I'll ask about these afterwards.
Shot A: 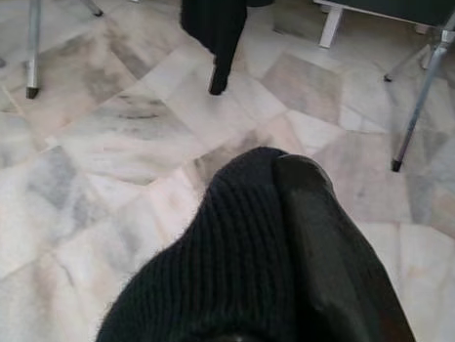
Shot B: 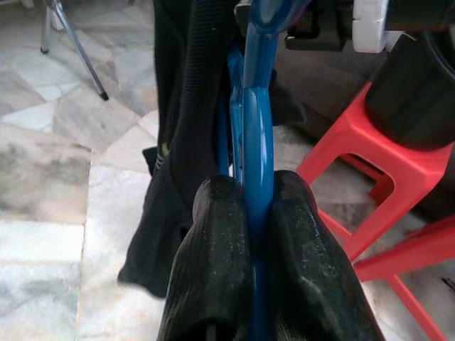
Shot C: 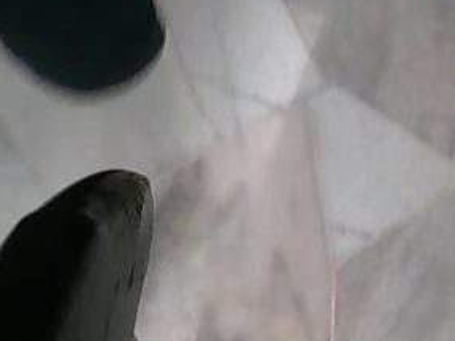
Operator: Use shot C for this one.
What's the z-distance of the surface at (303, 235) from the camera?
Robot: ~25.7 in
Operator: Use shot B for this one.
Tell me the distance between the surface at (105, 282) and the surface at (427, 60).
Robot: ~36.9 in
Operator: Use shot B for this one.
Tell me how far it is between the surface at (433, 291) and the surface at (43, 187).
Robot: ~55.0 in
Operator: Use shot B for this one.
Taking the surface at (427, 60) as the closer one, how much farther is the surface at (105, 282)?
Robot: ~7.4 in
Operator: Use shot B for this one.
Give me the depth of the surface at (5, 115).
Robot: ~39.7 in
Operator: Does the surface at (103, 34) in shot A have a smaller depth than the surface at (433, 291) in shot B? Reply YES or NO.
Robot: NO
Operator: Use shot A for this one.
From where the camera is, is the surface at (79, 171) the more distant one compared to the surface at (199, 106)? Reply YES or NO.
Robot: NO
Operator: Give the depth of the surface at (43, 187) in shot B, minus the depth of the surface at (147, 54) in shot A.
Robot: -15.0 in
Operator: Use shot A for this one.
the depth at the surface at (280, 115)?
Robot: ~46.2 in
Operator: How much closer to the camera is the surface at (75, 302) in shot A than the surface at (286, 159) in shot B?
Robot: 14.2 in
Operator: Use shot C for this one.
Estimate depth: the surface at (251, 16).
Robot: ~25.1 in
